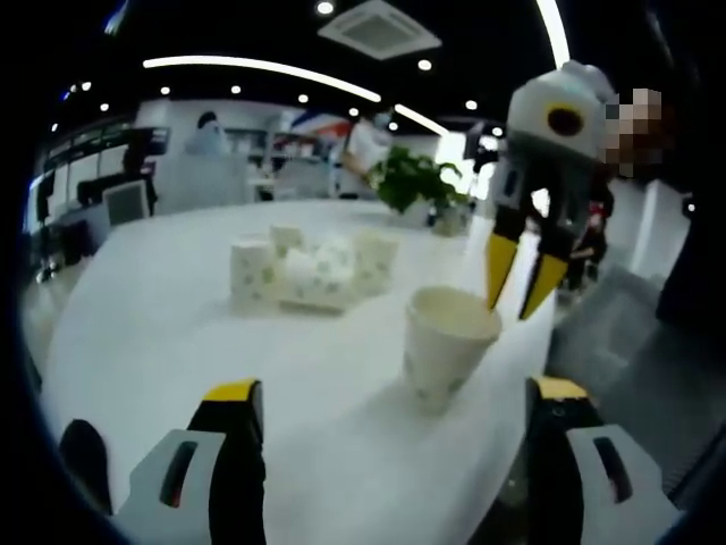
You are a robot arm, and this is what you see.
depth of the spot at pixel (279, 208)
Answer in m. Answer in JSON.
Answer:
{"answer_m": 0.933}
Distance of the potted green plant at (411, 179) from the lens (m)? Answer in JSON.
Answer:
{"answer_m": 0.767}
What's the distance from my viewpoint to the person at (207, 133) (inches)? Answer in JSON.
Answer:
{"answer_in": 56.0}
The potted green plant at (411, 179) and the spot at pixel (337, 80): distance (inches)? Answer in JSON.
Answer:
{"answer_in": 147.0}
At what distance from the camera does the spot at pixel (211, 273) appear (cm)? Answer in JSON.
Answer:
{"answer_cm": 32.9}
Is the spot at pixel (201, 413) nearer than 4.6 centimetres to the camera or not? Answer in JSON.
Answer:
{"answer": false}
